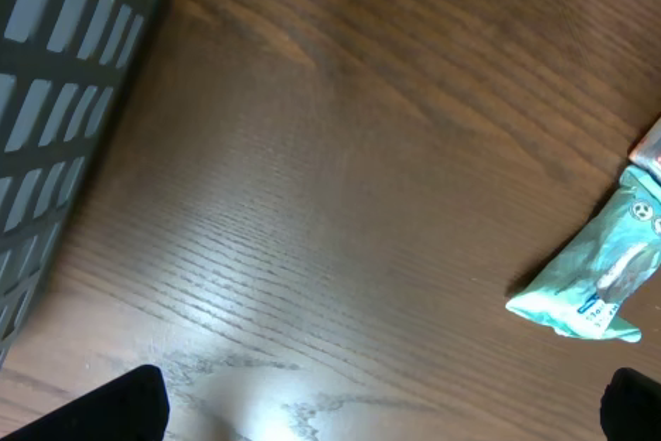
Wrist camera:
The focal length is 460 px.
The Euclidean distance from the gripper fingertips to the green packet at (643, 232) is 0.251 m.
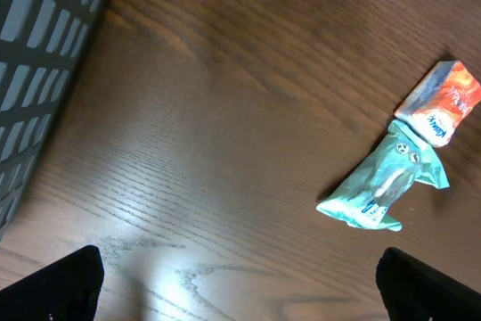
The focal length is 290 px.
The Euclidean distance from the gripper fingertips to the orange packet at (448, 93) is 0.294 m.
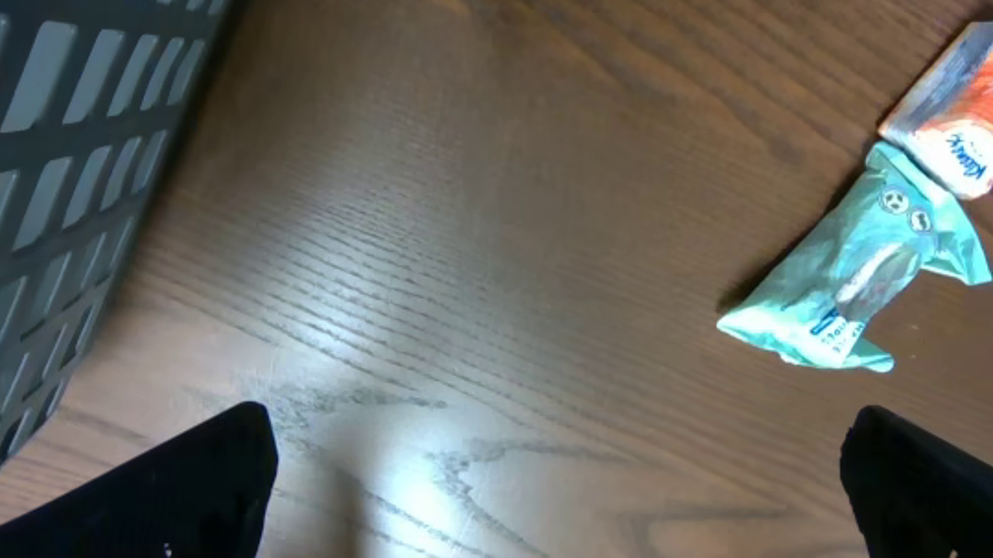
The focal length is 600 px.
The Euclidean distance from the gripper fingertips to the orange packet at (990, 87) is 0.293 m.
